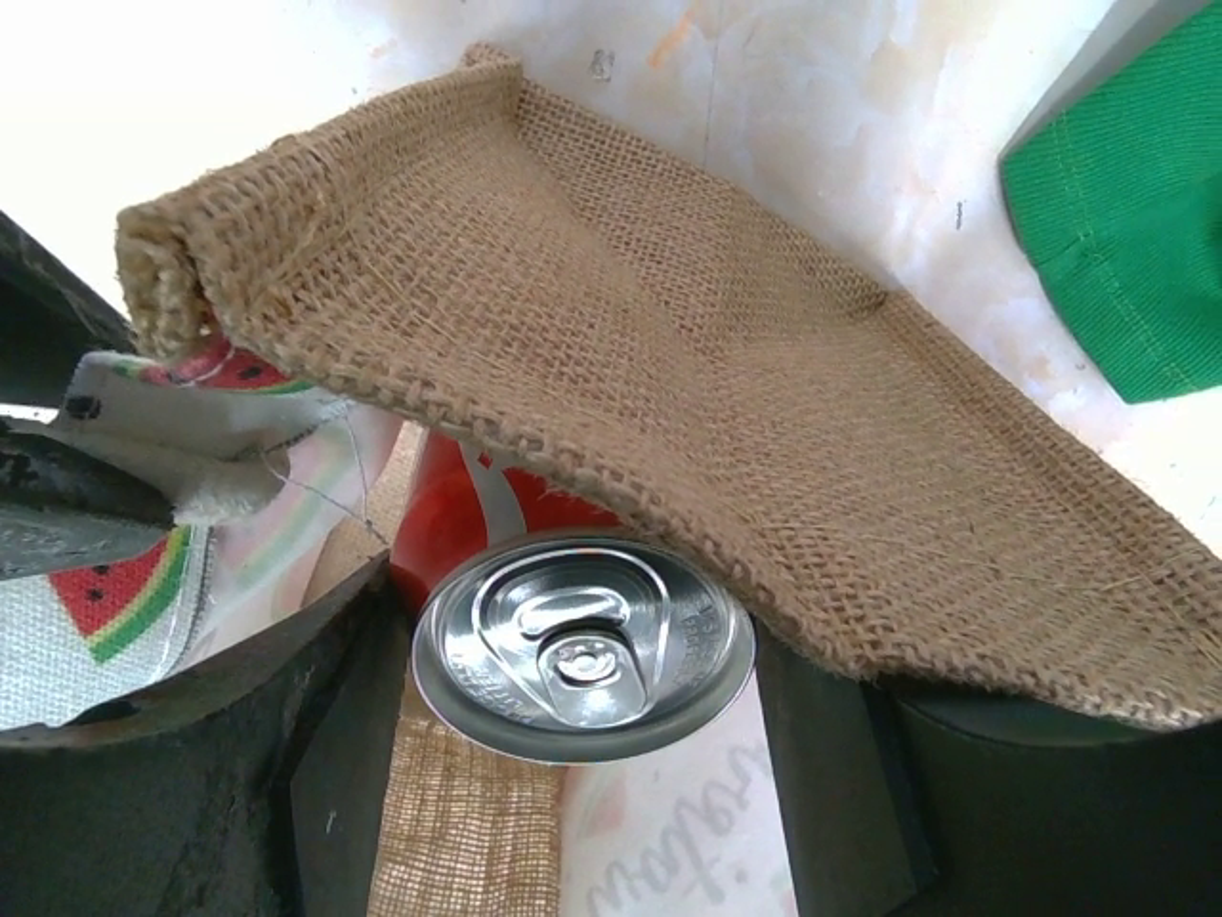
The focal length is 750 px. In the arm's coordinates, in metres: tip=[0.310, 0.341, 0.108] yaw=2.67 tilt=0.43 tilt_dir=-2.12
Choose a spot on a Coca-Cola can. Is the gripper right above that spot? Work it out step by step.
Coca-Cola can: at (575, 644)
Spot straight below the gripper: (592, 566)
Gap right in the image ≈ -0.004 m
Gap up in the image ≈ 0.007 m (as if seen from straight overhead; perspective puts the point's pixel below the landing spot)
Image right, in the arm's axes = (cos(yaw), sin(yaw)) = (cos(2.67), sin(2.67)) = (-0.891, 0.454)
Image up, in the arm's axes = (-sin(yaw), cos(yaw)) = (-0.454, -0.891)
Move = gap right × image right + gap up × image up = -0.004 × (-0.891, 0.454) + 0.007 × (-0.454, -0.891) = (0.000, -0.008) m
Target = tip + move = (0.310, 0.341) + (0.000, -0.008) = (0.310, 0.333) m
Length of the move = √(0.000² + (-0.008)²) = 0.008 m
Lined up (within 0.02 m)? 0.008 < 0.02, so yes
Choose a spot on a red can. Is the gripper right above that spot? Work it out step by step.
Red can: at (472, 501)
Spot straight below the gripper: (592, 566)
Gap right in the image ≈ -0.019 m
Gap up in the image ≈ 0.030 m
Image right, in the arm's axes = (cos(yaw), sin(yaw)) = (cos(2.67), sin(2.67)) = (-0.891, 0.454)
Image up, in the arm's axes = (-sin(yaw), cos(yaw)) = (-0.454, -0.891)
Move = gap right × image right + gap up × image up = -0.019 × (-0.891, 0.454) + 0.030 × (-0.454, -0.891) = (0.003, -0.035) m
Target = tip + move = (0.310, 0.341) + (0.003, -0.035) = (0.313, 0.306) m
Length of the move = √(0.003² + (-0.035)²) = 0.035 m
Lined up (within 0.02 m)? 0.035 ≥ 0.02, so no
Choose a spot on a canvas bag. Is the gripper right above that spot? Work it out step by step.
Canvas bag: at (468, 256)
Spot straight below the gripper: (592, 566)
Gap right in the image ≈ -0.017 m
Gap up in the image ≈ 0.066 m
Image right, in the arm's axes = (cos(yaw), sin(yaw)) = (cos(2.67), sin(2.67)) = (-0.891, 0.454)
Image up, in the arm's axes = (-sin(yaw), cos(yaw)) = (-0.454, -0.891)
Move = gap right × image right + gap up × image up = -0.017 × (-0.891, 0.454) + 0.066 × (-0.454, -0.891) = (-0.015, -0.067) m
Target = tip + move = (0.310, 0.341) + (-0.015, -0.067) = (0.295, 0.274) m
Length of the move = √((-0.015)² + (-0.067)²) = 0.069 m
Lined up (within 0.02 m)? 0.069 ≥ 0.02, so no
